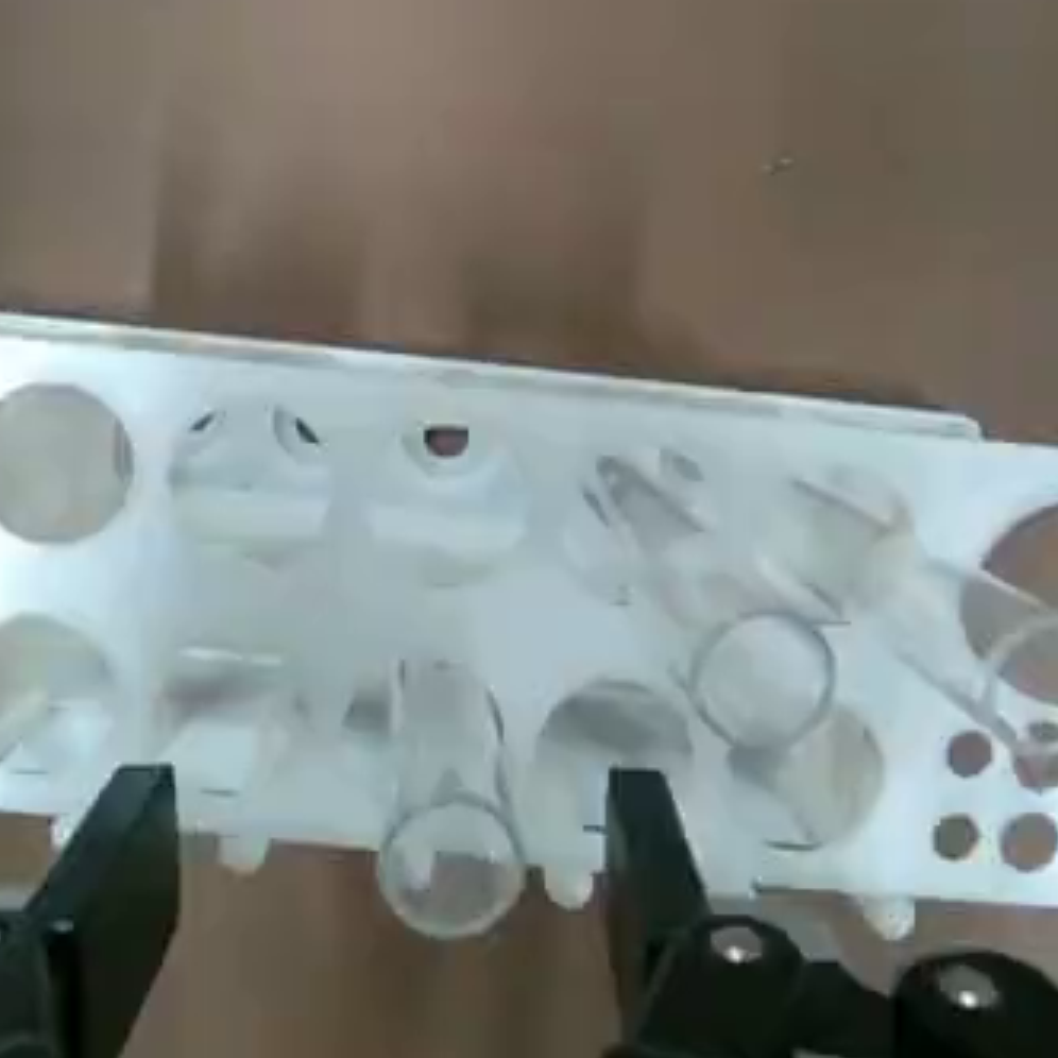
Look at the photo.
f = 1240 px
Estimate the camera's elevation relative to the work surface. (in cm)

27.3 centimeters.

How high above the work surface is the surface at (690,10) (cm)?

0.0 centimeters.

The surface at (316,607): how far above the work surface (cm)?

9.8 centimeters.

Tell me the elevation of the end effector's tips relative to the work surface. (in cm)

12.2 centimeters.

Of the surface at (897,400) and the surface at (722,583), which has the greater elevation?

The surface at (722,583).

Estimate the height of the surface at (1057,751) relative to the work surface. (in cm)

9.8 centimeters.

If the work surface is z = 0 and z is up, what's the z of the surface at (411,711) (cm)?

10.0 centimeters.

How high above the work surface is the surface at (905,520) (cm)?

9.6 centimeters.

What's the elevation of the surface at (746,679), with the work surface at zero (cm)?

9.7 centimeters.

